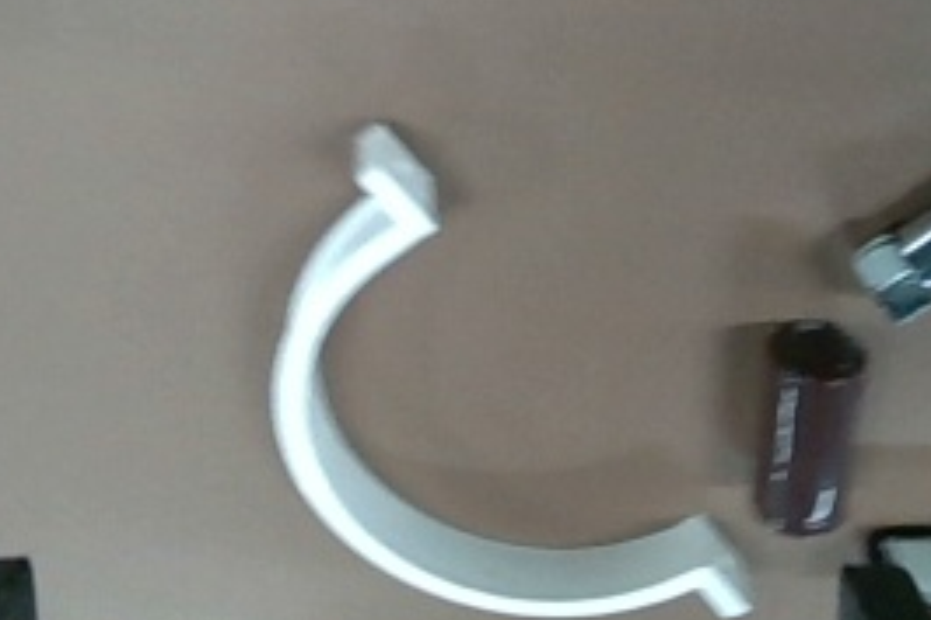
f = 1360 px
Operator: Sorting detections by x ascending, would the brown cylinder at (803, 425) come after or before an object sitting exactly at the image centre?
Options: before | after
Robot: after
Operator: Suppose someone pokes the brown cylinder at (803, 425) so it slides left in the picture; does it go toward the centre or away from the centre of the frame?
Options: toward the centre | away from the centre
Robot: toward the centre
